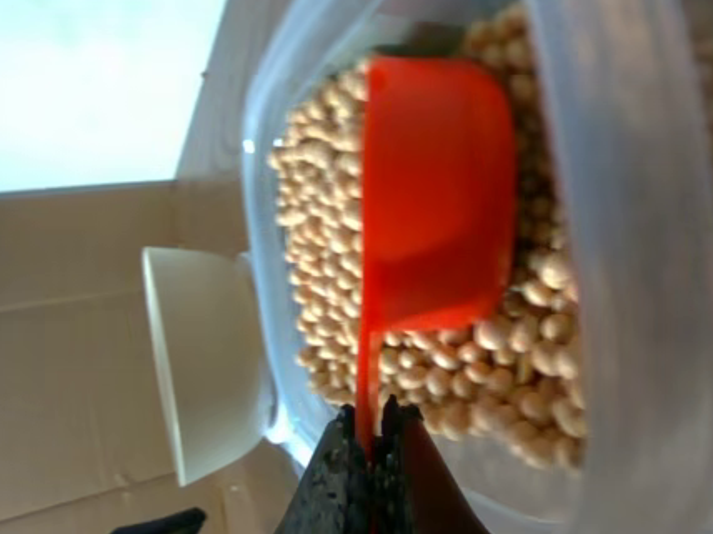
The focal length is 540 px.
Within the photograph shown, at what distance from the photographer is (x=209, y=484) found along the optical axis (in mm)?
1137

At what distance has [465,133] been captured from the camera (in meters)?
0.101

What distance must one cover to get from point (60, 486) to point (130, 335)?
12.33 inches

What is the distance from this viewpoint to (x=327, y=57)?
0.442 ft

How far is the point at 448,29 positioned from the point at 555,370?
0.076 meters

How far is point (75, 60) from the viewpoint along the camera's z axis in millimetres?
564

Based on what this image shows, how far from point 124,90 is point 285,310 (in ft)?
1.901

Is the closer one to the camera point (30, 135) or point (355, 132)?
point (355, 132)

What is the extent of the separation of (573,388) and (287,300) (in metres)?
0.112

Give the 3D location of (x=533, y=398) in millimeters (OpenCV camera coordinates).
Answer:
(36, 27, 109)

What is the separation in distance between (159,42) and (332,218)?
485mm

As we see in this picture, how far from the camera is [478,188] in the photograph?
101 mm

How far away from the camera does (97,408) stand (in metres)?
1.066

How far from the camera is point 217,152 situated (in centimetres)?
63.3

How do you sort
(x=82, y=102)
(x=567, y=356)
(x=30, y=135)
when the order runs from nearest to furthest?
(x=567, y=356)
(x=82, y=102)
(x=30, y=135)

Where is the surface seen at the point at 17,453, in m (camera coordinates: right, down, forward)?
(-0.639, 0.352, 1.016)

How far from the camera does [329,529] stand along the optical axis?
63 millimetres

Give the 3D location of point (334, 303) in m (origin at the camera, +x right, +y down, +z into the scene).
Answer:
(-0.007, 0.012, 0.171)

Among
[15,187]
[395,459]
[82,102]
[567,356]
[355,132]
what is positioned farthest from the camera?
[15,187]

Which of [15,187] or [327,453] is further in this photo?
[15,187]

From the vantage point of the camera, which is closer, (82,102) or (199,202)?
(82,102)

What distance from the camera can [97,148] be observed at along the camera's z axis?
863 mm

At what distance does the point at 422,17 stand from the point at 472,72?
0.056 feet
